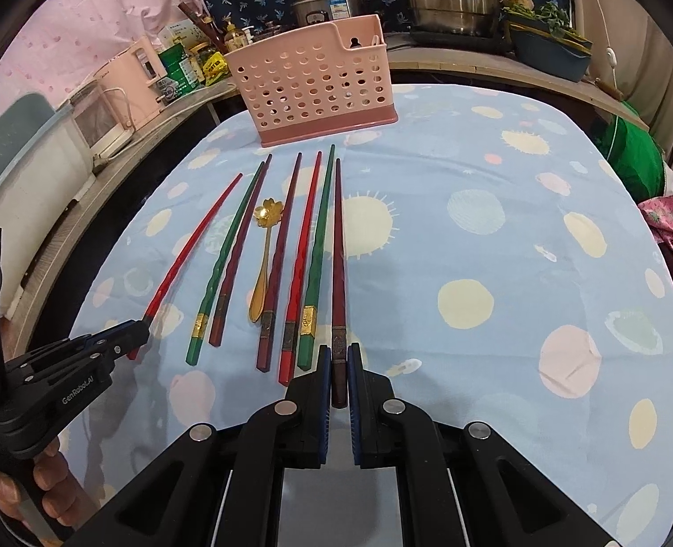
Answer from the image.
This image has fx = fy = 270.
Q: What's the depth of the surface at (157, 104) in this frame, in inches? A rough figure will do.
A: Looks like 21 in.
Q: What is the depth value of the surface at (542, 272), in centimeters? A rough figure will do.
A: I'd estimate 15 cm.
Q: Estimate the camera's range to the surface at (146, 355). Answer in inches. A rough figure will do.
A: 7 in from the camera.
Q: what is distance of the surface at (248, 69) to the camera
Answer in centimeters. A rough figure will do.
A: Close to 25 cm.
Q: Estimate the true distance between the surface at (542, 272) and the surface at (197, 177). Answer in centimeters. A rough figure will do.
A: That's roughly 42 cm.
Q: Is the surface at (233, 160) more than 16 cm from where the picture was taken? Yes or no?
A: yes
